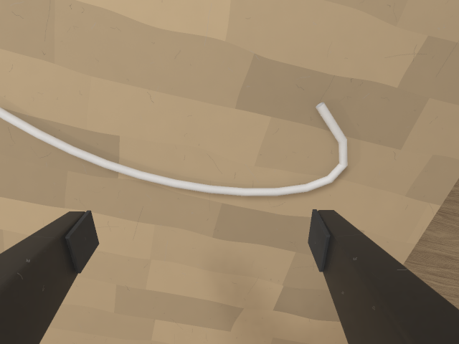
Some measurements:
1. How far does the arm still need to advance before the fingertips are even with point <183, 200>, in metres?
0.095 m
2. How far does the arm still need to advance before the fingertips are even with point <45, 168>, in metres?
0.097 m
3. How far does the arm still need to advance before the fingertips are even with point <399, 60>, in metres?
0.095 m
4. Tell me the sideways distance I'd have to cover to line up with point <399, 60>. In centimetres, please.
right: 11.5 cm
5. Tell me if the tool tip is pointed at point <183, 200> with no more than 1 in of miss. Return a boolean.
false
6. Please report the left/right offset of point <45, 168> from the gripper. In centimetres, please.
left: 12.2 cm
